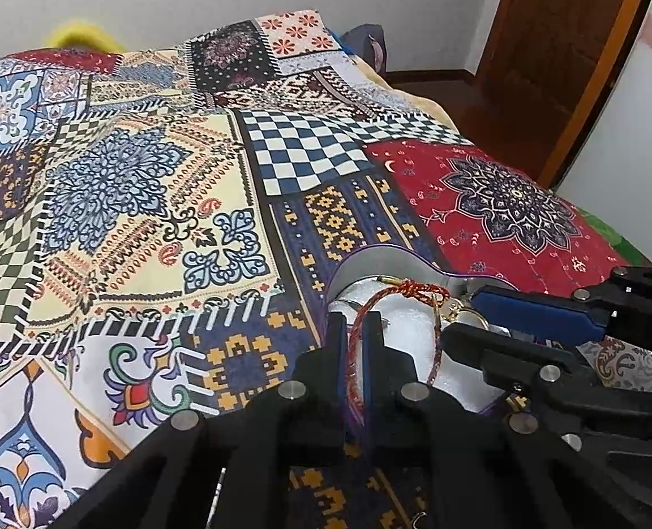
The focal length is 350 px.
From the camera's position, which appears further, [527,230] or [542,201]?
[542,201]

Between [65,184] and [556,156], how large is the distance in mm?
1273

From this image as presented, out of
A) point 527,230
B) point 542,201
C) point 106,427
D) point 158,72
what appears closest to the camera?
point 106,427

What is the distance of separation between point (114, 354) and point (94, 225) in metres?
0.099

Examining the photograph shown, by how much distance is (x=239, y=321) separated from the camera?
0.595 feet

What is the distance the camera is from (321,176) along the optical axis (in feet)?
0.817

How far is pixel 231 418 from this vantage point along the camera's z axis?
0.246ft

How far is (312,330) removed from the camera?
18.1 cm

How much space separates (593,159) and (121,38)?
169.1cm

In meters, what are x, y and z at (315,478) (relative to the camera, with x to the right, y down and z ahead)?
(-0.007, 0.094, 0.131)

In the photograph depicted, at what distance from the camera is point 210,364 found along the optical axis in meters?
0.164

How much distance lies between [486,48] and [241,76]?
181.0 cm

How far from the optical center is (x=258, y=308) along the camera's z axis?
7.33 inches

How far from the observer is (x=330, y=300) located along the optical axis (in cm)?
16.6

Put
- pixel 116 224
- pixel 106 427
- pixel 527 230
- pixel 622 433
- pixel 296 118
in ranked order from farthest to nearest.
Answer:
pixel 296 118
pixel 527 230
pixel 116 224
pixel 106 427
pixel 622 433

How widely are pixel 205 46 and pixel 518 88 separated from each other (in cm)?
173.2

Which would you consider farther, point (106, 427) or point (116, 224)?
point (116, 224)

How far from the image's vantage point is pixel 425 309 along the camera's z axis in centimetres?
16.1

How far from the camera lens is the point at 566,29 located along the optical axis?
1096 mm

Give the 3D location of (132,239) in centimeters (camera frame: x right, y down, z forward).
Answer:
(-12.0, -1.3, 19.2)

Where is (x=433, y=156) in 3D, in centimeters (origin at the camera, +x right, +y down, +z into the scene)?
(8.8, -8.8, 26.7)

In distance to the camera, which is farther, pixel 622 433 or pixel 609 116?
pixel 609 116

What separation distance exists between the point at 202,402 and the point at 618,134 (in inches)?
47.56
